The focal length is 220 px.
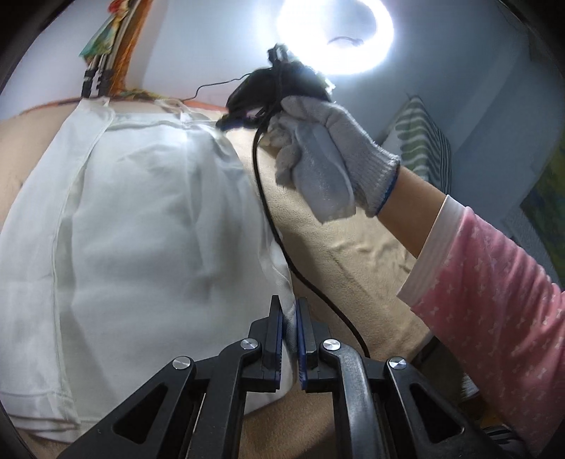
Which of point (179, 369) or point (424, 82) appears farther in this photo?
point (424, 82)

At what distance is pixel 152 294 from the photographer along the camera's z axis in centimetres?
12.1

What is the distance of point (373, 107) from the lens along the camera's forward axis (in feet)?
2.162

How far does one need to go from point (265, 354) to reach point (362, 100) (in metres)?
0.833

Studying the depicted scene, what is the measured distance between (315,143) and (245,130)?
0.281m

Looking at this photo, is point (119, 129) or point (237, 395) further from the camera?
point (119, 129)

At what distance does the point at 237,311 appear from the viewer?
14.6cm

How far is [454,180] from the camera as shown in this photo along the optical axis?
3.351 ft

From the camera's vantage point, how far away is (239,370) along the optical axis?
62mm

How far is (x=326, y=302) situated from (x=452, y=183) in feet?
4.430

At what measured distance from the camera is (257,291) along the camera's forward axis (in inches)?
6.40

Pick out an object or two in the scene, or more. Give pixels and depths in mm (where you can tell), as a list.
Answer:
- beige blanket (353, 254): 274 mm
- ring light (335, 35)
- black cable (268, 212)
- white camisole (141, 230): 144 mm

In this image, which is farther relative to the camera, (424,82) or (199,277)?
(424,82)

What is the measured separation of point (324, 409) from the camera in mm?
124

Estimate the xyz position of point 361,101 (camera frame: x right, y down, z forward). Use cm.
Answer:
(27.2, -51.4, 62.3)

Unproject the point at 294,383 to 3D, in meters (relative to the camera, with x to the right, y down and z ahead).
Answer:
(0.006, 0.097, 0.129)

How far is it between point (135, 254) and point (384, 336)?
0.244 meters

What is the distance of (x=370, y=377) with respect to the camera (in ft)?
0.209
